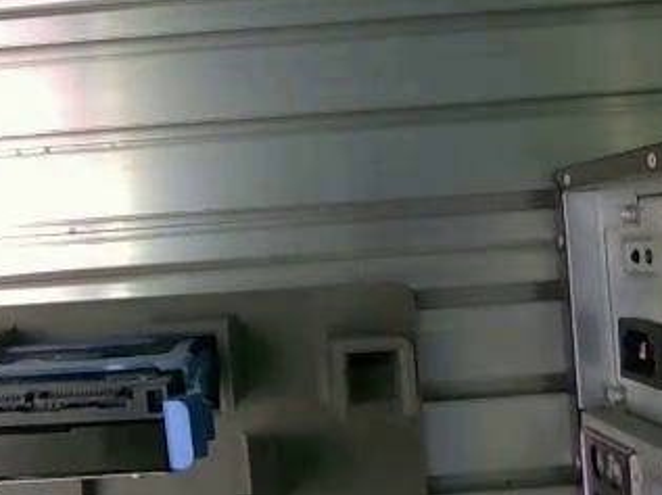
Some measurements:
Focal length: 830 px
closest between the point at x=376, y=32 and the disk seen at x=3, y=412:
the disk seen at x=3, y=412
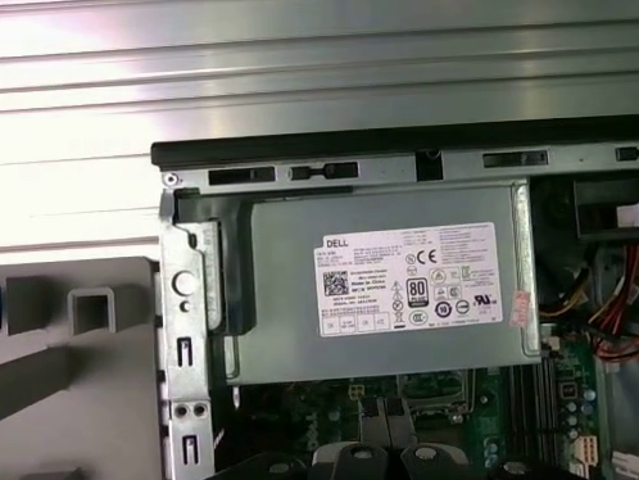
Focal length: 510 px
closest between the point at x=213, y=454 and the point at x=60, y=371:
the point at x=213, y=454
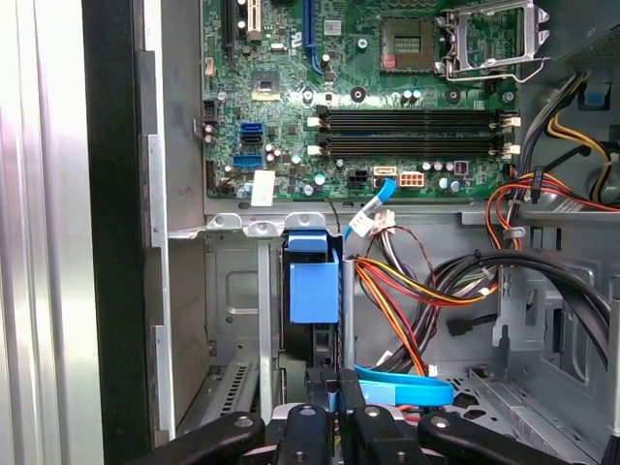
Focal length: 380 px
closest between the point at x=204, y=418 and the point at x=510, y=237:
the point at x=204, y=418
